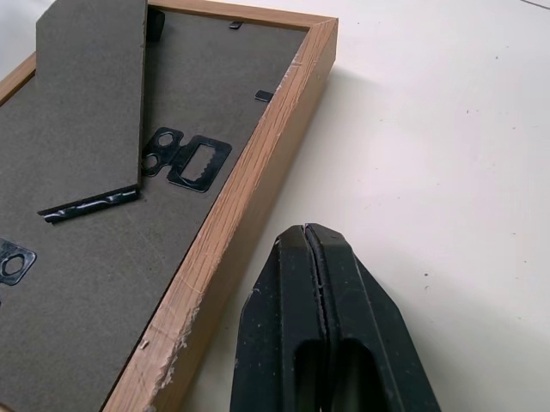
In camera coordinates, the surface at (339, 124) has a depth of 149 millimetres.
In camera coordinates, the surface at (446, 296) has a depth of 103 millimetres.
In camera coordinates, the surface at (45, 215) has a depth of 115 millimetres.
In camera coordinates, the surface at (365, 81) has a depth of 159 millimetres.
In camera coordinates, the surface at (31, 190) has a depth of 121 millimetres.
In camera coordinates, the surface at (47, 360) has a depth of 88 millimetres.
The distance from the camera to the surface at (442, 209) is 119 millimetres.
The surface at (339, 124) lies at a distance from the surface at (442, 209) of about 57 millimetres.
